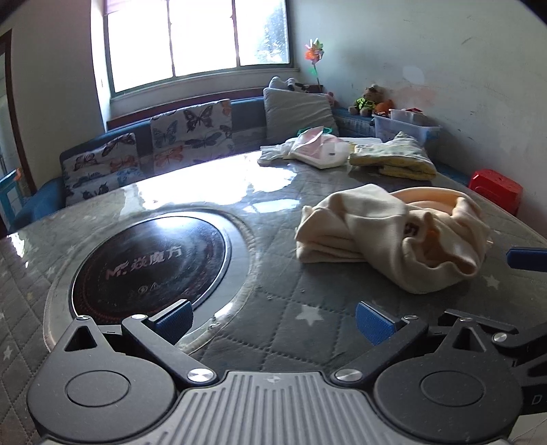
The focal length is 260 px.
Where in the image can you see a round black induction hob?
(150, 267)

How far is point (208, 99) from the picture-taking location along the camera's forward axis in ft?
6.36

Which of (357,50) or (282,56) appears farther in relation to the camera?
(282,56)

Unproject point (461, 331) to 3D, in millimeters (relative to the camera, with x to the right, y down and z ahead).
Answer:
(70, 35, 72)

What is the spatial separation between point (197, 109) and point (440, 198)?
5.744ft

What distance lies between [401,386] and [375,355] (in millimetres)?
19

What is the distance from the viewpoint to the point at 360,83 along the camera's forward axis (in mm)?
1791

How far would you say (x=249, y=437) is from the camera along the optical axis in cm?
3.9

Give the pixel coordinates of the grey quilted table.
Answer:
[290, 329]

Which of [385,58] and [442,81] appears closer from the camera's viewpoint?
[442,81]

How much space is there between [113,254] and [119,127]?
1818 mm

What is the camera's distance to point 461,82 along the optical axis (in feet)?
3.29

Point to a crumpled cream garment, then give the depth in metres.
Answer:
[392,236], 0.222 metres

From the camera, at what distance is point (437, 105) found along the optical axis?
1.25 metres

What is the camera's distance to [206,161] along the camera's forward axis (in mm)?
1654

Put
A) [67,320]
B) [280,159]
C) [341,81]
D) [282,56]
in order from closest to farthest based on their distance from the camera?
[67,320] < [280,159] < [341,81] < [282,56]

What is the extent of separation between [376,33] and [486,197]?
1468mm

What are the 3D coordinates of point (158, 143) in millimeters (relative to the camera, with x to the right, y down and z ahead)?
(-827, -670, 1570)

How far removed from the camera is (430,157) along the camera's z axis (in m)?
1.37

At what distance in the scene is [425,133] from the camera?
1230 mm
